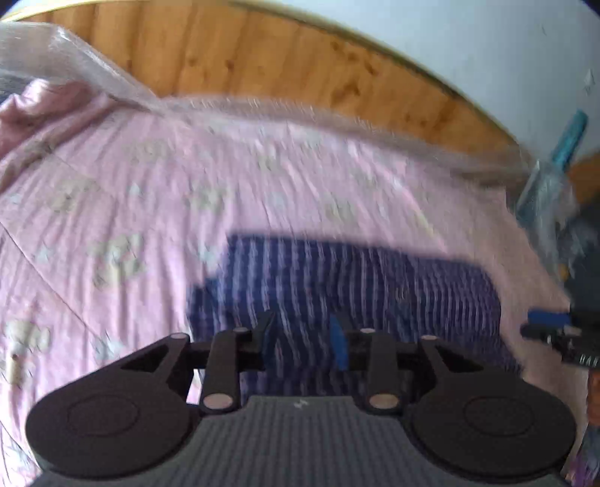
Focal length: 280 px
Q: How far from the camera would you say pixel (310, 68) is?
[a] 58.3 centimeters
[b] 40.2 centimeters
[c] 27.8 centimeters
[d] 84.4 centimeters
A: [b]
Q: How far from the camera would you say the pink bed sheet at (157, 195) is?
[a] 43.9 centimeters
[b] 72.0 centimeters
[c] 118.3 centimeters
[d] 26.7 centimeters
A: [d]
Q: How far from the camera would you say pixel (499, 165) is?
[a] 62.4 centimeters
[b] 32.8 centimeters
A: [a]
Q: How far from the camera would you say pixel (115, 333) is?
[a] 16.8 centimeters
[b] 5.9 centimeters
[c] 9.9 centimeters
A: [a]
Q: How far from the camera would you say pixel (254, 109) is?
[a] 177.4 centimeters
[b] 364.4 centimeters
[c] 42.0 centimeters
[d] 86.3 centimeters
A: [c]
